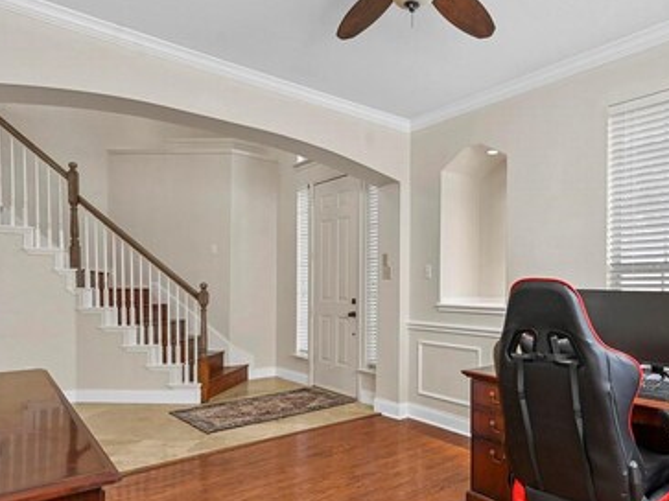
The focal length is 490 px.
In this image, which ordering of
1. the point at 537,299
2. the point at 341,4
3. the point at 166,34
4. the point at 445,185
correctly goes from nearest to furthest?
the point at 537,299, the point at 341,4, the point at 166,34, the point at 445,185

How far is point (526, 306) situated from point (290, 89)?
2791mm

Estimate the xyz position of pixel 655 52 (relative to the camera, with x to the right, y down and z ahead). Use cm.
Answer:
(187, -115, 264)

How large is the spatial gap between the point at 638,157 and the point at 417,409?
9.02 ft

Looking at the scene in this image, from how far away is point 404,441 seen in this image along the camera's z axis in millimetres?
3668

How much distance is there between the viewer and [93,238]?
563 cm

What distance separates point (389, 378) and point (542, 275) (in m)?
1.91

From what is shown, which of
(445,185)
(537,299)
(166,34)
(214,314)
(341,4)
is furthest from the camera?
(214,314)

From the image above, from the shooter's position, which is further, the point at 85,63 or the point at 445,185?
the point at 445,185

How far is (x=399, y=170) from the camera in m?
4.43

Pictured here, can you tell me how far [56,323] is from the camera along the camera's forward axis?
5361 millimetres

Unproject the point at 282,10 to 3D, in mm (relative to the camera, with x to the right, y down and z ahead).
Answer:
(-232, -1264, 2816)

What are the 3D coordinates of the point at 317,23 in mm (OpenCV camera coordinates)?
(-52, -1252, 2901)

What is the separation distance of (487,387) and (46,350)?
14.9ft

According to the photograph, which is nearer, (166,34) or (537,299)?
(537,299)

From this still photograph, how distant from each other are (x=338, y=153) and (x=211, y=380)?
2.91m

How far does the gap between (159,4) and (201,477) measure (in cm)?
273

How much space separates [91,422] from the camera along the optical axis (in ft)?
15.1

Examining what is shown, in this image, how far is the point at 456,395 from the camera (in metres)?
3.86

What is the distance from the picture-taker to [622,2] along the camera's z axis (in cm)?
242

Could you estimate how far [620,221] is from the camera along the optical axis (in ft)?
9.06

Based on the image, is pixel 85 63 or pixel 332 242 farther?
pixel 332 242

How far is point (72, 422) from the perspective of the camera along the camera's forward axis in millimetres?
1544
